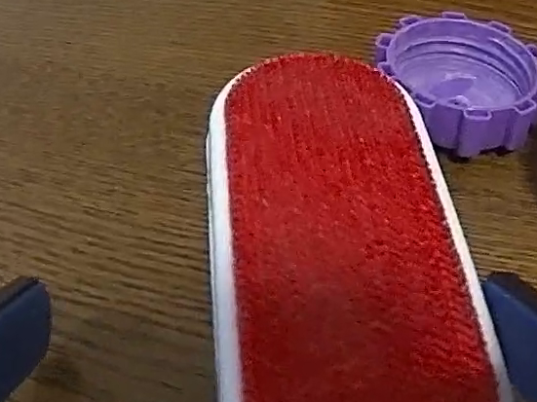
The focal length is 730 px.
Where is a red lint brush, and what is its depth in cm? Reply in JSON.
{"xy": [348, 266], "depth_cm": 13.7}
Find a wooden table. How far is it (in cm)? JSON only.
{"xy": [36, 42], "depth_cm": 25.1}
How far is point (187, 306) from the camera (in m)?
0.167
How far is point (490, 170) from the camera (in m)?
0.202
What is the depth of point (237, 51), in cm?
24.6
